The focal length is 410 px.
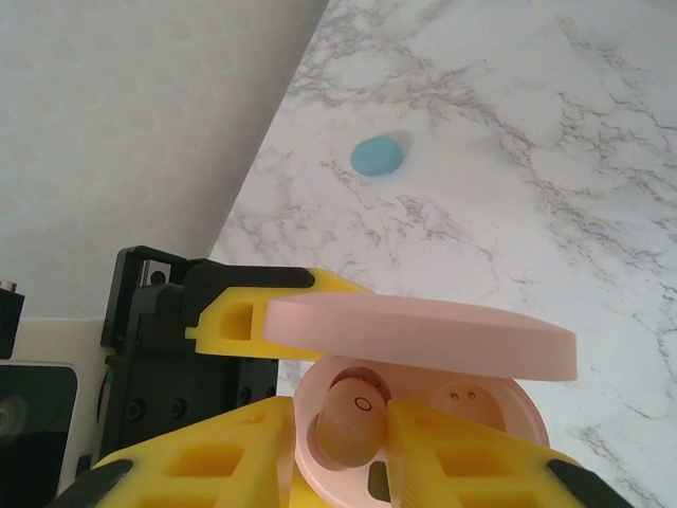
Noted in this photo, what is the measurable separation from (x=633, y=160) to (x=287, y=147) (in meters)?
0.43

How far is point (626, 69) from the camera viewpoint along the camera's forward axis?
0.35 meters

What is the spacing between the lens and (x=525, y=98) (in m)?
0.41

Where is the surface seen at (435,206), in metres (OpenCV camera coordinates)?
(0.101, -0.050, 0.440)

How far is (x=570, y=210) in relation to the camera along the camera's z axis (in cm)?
35.8

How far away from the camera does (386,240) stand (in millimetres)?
469

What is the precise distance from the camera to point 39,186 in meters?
0.53

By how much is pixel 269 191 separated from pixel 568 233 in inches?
16.00

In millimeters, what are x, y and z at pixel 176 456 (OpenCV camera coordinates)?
(-26, 33, 66)

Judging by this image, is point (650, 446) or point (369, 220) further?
point (369, 220)

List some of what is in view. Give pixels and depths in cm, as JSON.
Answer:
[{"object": "pink-orange earbud", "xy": [349, 418], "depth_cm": 8.9}, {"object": "lid", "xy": [423, 333], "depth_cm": 6.1}]

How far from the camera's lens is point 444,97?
463mm

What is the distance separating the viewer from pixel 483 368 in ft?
0.20

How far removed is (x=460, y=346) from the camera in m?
0.06

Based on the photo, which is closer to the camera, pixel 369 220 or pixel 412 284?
pixel 412 284

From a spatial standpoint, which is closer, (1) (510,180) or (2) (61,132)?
(1) (510,180)

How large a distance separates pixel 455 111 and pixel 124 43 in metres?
0.43

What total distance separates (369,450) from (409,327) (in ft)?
0.14
